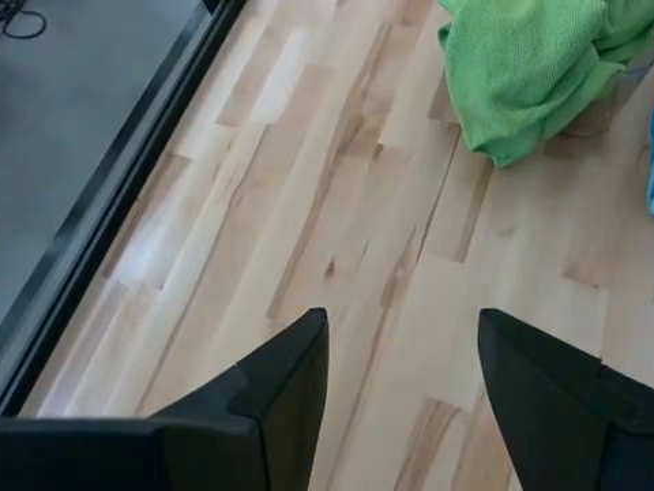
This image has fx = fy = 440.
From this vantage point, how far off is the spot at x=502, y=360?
about 8.8 centimetres

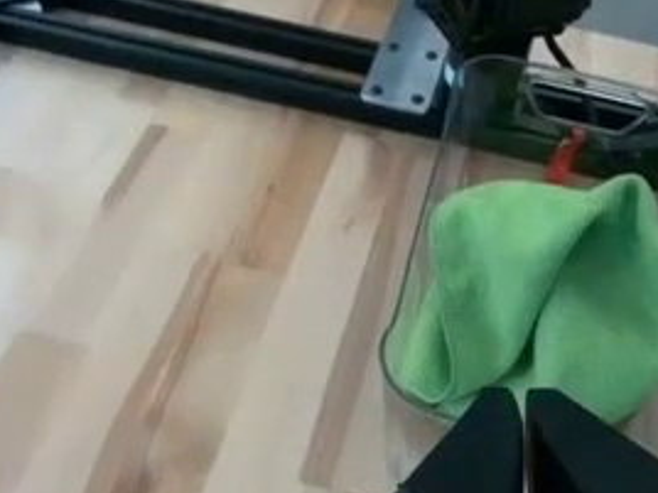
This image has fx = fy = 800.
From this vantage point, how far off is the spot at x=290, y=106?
about 60.9 centimetres

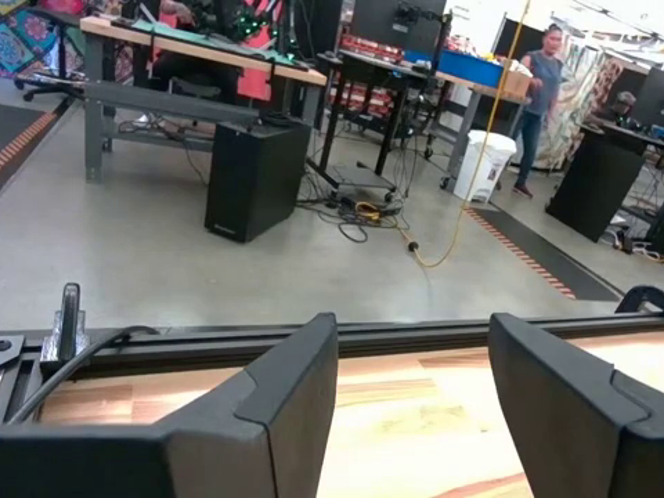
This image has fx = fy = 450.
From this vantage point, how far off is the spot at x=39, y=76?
about 400.1 centimetres

